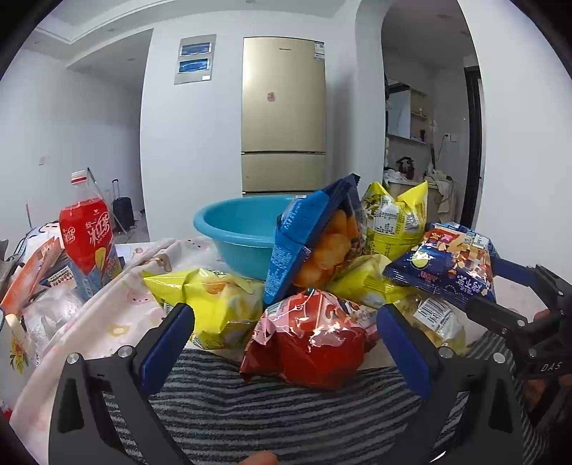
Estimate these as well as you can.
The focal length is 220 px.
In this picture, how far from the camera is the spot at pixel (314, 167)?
Its depth is about 1339 mm.

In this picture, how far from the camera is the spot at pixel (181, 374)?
Its depth is about 152 mm.

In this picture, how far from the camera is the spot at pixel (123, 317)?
Its depth is about 240 mm.

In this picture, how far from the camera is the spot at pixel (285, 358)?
Its depth is about 143 mm.

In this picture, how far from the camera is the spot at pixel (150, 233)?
Its depth is about 1808 mm.

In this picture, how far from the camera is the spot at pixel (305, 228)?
Its depth is about 177 mm.

